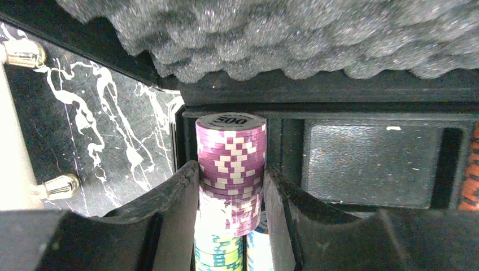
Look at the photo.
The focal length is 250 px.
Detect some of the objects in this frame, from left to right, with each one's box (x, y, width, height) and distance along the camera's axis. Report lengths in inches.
yellow green poker chip stack: [194, 216, 49, 55]; 7.2 in
light blue poker chip stack: [246, 211, 28, 60]; 7.0 in

